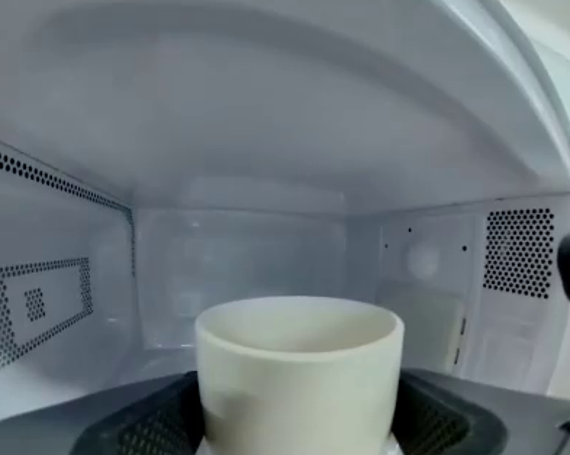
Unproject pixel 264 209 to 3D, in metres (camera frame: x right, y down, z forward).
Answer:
(-0.026, -0.023, 0.280)

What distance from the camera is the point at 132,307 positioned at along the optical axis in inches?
8.92

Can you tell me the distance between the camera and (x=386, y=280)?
22.9 centimetres

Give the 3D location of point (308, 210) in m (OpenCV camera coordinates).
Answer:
(0.030, -0.022, 0.283)

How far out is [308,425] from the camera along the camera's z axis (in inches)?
2.24

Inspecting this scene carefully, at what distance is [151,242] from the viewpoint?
252 mm

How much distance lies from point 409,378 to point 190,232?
268 mm

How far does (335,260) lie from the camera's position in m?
0.312

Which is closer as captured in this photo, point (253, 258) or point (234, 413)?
point (234, 413)

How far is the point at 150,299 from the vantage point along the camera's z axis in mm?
245

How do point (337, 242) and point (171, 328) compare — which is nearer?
point (171, 328)

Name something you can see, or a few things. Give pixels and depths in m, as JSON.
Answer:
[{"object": "cream cup", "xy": [298, 419], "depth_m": 0.057}]

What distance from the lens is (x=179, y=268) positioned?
26.1cm

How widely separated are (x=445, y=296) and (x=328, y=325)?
0.401 ft

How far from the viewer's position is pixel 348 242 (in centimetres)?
30.7

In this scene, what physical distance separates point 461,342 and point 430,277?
6.5 cm

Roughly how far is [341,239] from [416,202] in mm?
137

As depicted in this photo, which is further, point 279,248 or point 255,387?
point 279,248
